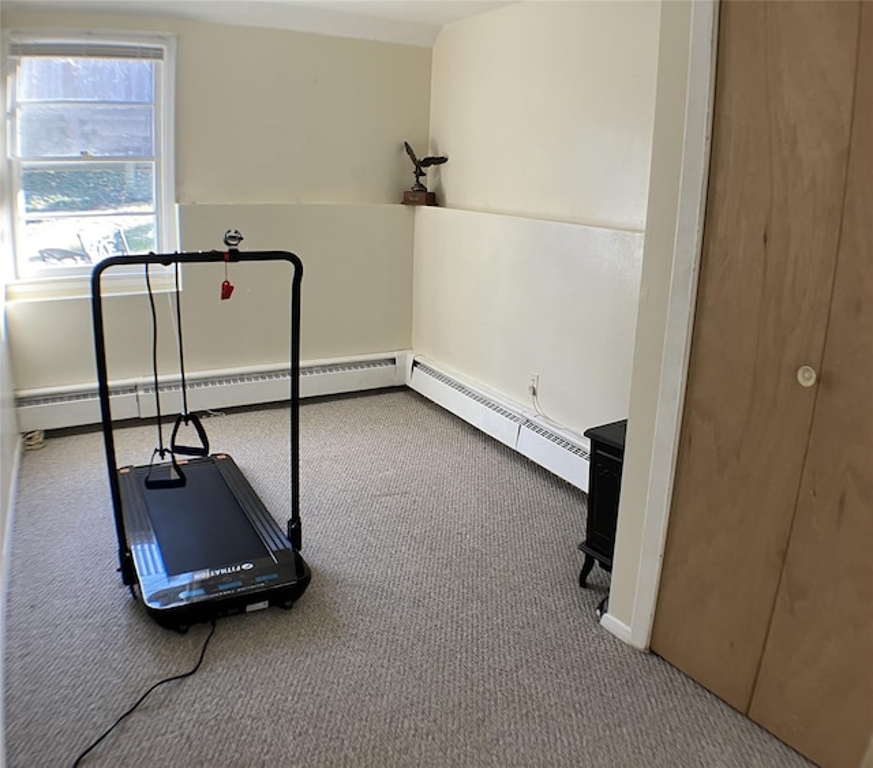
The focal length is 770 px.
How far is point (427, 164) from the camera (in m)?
4.451
